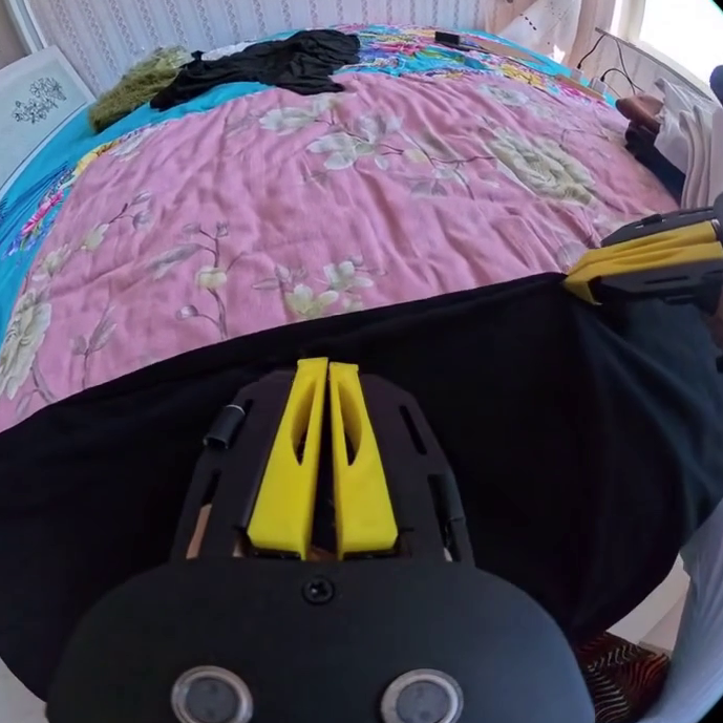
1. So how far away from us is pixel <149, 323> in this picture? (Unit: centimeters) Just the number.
26
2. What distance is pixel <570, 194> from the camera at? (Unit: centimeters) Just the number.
38
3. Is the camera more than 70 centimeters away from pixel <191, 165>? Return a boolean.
False
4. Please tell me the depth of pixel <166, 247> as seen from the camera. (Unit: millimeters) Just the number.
310
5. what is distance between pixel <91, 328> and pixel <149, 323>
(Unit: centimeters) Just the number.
11
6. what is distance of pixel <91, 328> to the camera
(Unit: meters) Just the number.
0.27
